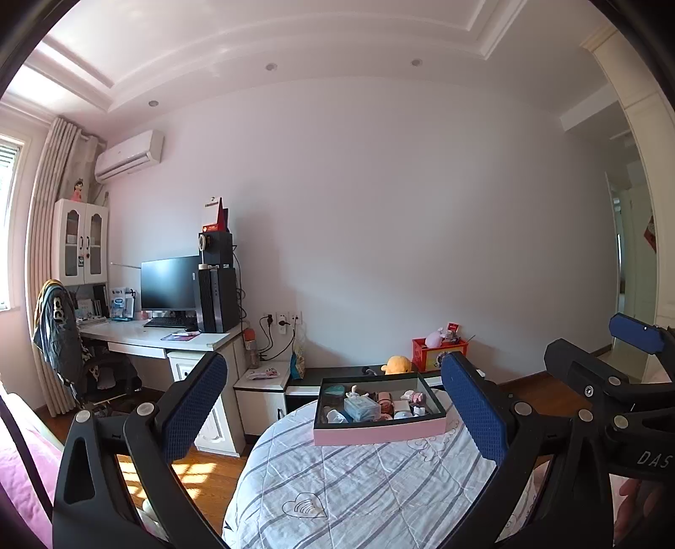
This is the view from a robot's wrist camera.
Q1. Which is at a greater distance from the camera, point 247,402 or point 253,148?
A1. Point 253,148

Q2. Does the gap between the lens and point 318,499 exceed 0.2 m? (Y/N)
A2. Y

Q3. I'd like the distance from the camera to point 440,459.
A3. 0.37 m

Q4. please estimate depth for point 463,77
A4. 1.48 m

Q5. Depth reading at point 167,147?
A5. 1.69 m

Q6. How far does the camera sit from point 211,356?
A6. 0.10 m

